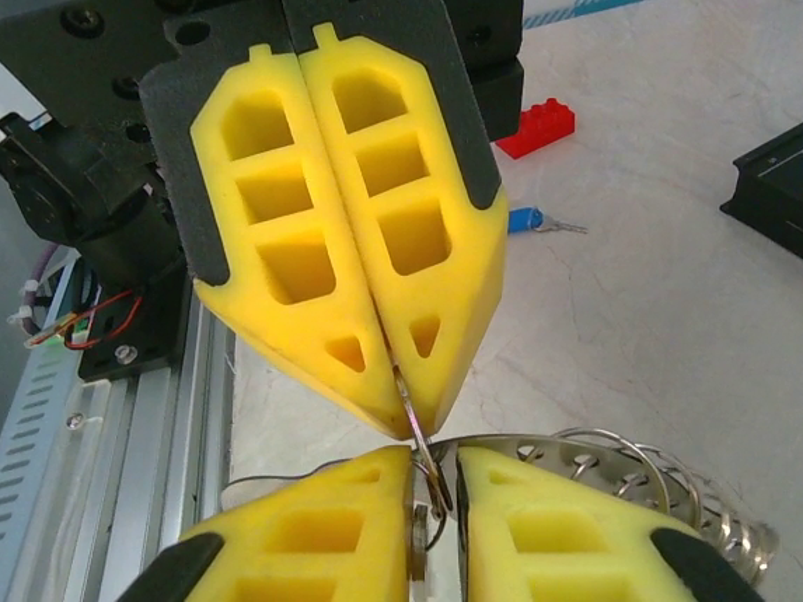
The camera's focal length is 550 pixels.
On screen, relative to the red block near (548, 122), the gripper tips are lower.
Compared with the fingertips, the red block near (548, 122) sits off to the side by 3.9 in to the right.
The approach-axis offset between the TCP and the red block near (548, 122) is 16.0 in.
